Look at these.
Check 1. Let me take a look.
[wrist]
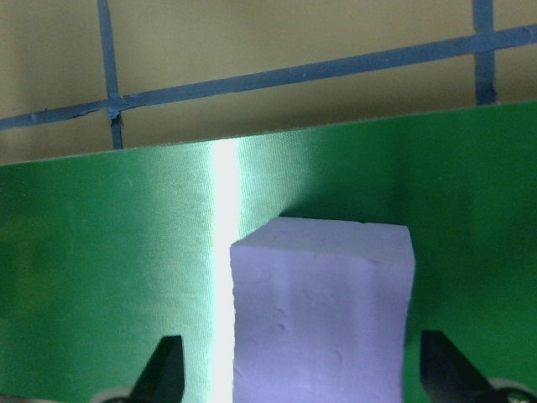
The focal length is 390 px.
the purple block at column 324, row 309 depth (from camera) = 12.7 cm.
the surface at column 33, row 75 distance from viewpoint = 30.0 cm.
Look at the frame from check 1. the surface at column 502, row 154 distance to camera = 15.0 cm.
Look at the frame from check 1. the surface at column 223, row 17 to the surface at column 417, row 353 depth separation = 7.9 cm.
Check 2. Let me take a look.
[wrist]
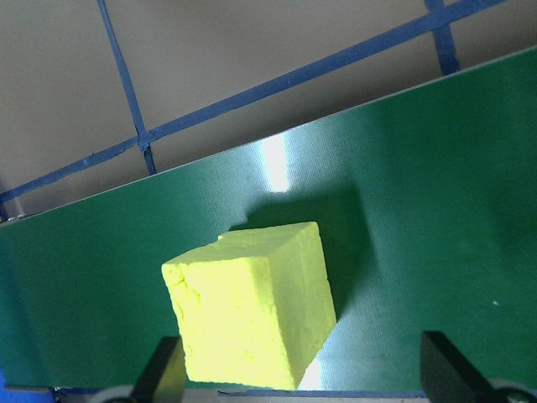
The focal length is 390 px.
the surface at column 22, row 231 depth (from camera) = 31.8 cm.
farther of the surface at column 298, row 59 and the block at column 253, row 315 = The surface at column 298, row 59.
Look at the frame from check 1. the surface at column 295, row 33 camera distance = 23.6 cm.
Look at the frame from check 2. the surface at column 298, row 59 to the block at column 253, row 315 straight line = 17.8 cm.
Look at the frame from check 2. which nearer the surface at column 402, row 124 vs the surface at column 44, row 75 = The surface at column 402, row 124.
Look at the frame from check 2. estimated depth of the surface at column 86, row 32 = 33.6 cm.
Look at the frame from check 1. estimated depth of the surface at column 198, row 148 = 19.0 cm.
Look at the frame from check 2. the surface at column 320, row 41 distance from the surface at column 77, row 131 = 24.5 cm.
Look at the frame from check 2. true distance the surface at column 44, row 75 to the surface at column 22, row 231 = 15.4 cm.
